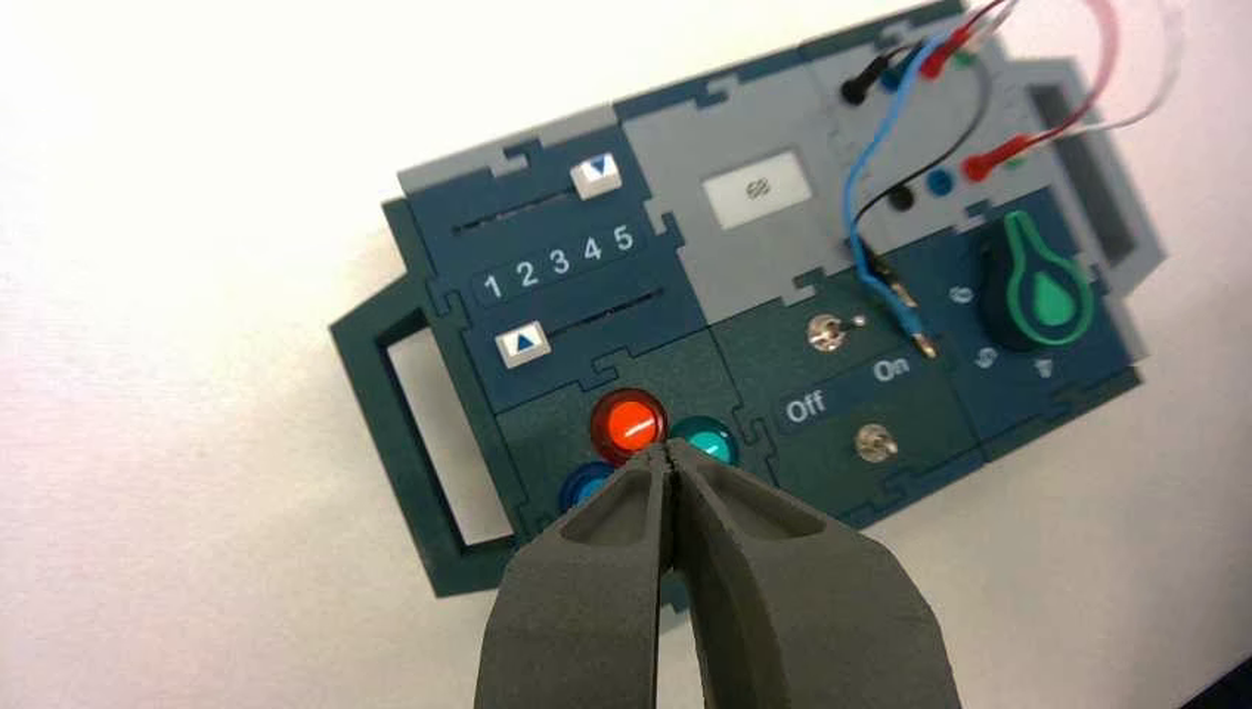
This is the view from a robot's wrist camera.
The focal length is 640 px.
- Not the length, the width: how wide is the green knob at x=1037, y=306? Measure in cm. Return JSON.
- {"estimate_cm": 4.5}
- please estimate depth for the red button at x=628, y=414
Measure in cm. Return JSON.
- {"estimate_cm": 26.3}
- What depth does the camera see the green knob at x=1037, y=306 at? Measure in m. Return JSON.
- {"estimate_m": 0.290}
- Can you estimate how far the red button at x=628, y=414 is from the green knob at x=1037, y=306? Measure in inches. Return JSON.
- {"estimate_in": 7.6}
